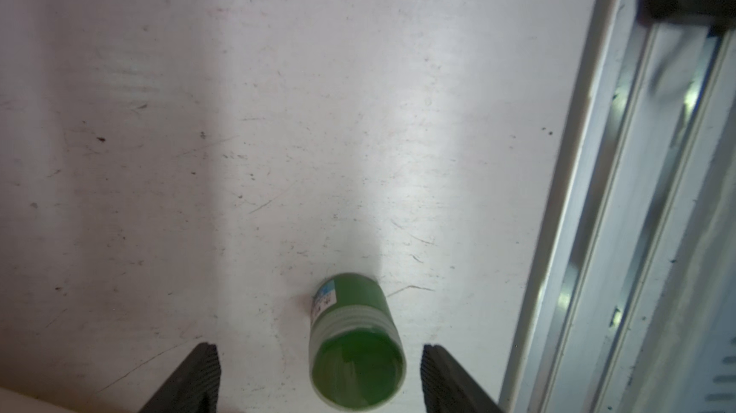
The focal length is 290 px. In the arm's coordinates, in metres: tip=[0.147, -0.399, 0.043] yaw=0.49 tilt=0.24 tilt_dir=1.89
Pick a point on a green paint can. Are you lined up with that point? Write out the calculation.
Green paint can: pixel (354, 343)
Going straight down, the gripper lands at: (327, 361)
Offset right in the picture ≈ 0.008 m
Offset up in the picture ≈ 0.008 m
Picture right, in the arm's axes = (cos(yaw), sin(yaw)) = (cos(0.49), sin(0.49)) = (0.882, 0.471)
Picture up, in the arm's axes = (-sin(yaw), cos(yaw)) = (-0.471, 0.882)
Move = offset right × picture right + offset up × picture up = 0.008 × (0.882, 0.471) + 0.008 × (-0.471, 0.882) = (0.003, 0.011) m
Goal = tip + move = (0.147, -0.399) + (0.003, 0.011) = (0.150, -0.388) m
Length of the move = √(0.003² + 0.011²) = 0.011 m
Lined up (within 0.02 m)? 0.011 < 0.02, so yes
